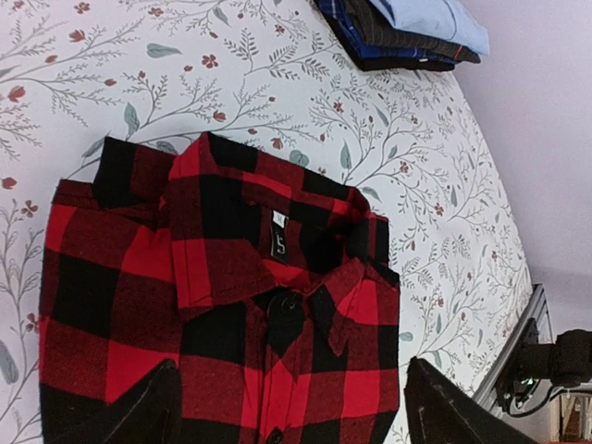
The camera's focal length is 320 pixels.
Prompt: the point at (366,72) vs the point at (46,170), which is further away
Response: It's the point at (366,72).

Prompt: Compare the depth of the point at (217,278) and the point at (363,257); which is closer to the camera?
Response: Looks like the point at (217,278).

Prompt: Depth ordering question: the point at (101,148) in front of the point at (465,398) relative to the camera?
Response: No.

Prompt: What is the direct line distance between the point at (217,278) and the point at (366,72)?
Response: 13.0 inches or so.

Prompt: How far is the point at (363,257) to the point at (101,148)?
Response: Around 8.1 inches.

